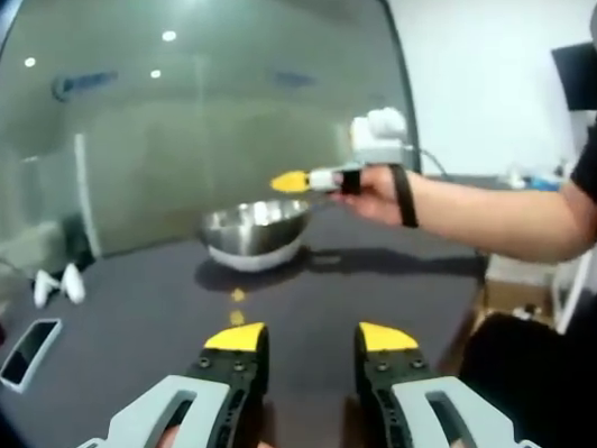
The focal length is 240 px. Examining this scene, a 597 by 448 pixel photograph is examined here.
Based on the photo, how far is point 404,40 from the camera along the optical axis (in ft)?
3.883

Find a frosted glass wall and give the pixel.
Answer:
[193,108]

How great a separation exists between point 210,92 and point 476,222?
78.7cm

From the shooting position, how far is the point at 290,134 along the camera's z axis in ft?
2.824

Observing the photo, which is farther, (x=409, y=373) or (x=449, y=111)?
(x=449, y=111)

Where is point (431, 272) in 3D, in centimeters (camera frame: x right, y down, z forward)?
(17.7, 6.7, 28.0)

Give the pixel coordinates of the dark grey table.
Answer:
(137, 321)

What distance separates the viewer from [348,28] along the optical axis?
955 mm

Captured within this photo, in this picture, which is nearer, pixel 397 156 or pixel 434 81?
pixel 397 156

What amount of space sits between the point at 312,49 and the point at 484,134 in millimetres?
1096

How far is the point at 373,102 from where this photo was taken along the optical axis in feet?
3.679

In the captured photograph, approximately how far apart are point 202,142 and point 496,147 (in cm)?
151.6

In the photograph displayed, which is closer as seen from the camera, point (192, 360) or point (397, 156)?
point (192, 360)

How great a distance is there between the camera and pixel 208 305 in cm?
27.8

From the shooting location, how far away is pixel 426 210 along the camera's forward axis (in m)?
0.256

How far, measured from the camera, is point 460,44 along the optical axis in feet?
2.954

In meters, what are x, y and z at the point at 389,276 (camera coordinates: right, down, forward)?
(0.120, 0.071, 0.294)

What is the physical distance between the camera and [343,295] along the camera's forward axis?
0.271m

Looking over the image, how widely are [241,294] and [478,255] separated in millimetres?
354
